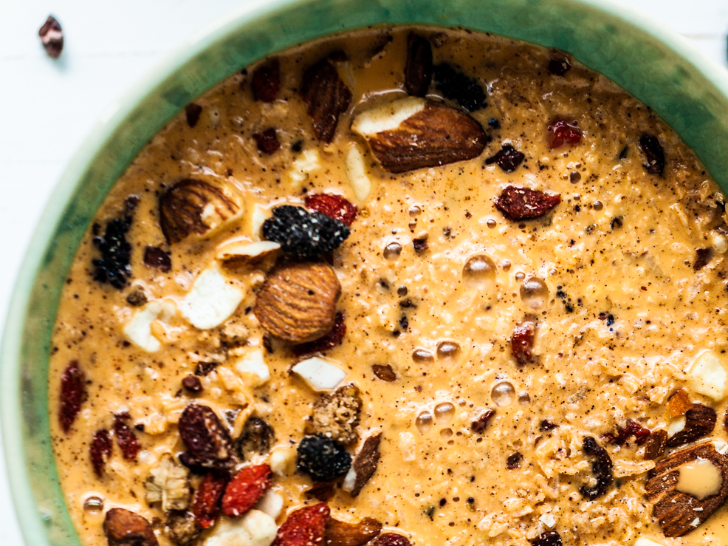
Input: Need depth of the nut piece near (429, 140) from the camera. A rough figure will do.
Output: 26 centimetres
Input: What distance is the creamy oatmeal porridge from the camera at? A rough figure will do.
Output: 27 centimetres
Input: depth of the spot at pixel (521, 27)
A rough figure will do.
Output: 26 centimetres
